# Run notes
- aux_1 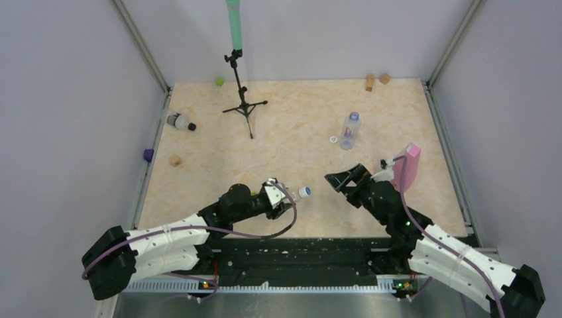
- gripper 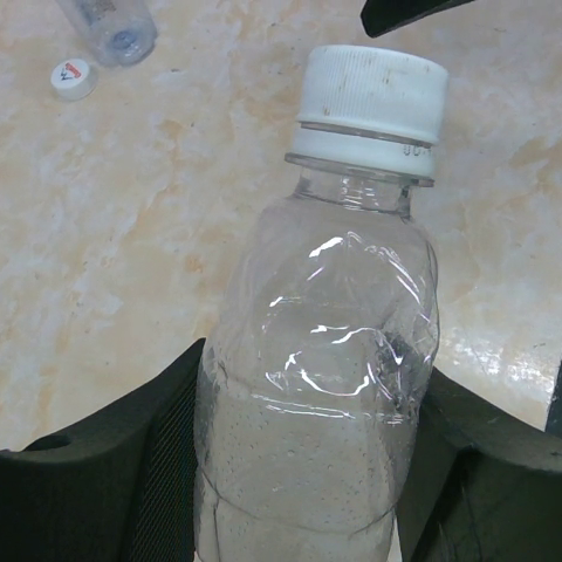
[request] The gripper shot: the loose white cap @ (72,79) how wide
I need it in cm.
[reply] 3.3
